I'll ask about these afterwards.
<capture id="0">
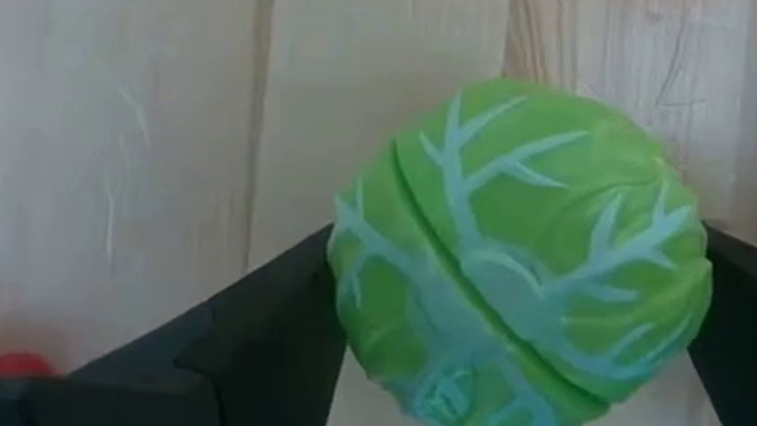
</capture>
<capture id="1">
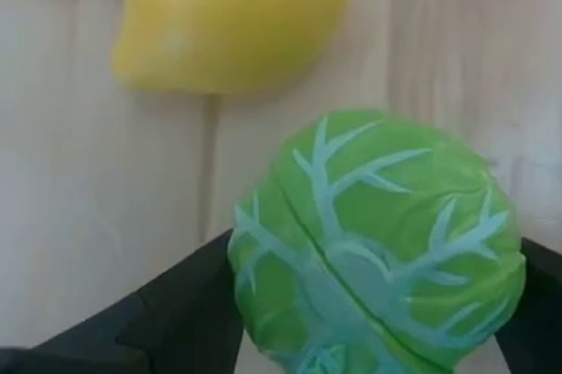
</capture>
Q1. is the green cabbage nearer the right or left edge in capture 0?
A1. right

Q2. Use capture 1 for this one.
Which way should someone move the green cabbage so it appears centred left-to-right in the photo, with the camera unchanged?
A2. left

